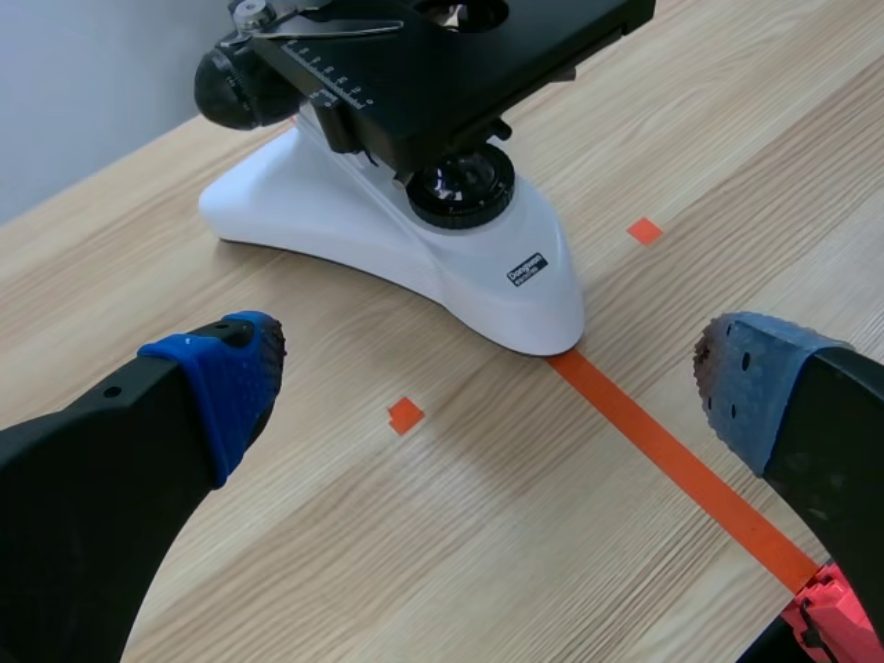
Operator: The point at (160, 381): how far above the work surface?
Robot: 9.5 inches.
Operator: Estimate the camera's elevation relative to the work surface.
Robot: 12.2 inches.
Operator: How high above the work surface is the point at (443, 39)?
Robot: 7.3 inches.
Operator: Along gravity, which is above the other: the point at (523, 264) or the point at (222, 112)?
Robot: The point at (222, 112).
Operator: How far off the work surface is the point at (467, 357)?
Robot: 0.0 inches.
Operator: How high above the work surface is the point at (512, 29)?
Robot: 7.3 inches.
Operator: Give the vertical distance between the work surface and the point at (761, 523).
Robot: 0.0 inches.
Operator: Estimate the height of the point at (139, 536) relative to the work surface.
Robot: 9.2 inches.
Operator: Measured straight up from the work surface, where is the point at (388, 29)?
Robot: 7.4 inches.
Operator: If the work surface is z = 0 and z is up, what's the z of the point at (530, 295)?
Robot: 2.0 inches.
